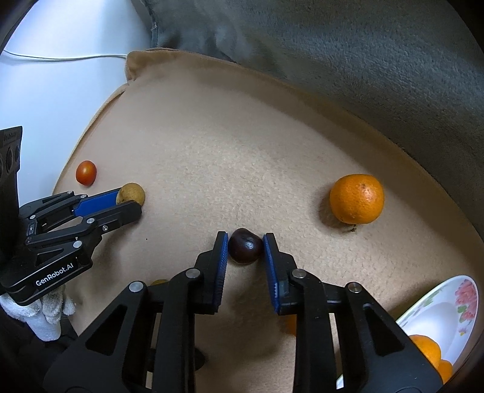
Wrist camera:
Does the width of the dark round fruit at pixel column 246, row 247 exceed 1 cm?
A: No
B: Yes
B
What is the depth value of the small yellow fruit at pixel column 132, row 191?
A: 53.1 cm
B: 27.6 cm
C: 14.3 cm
C
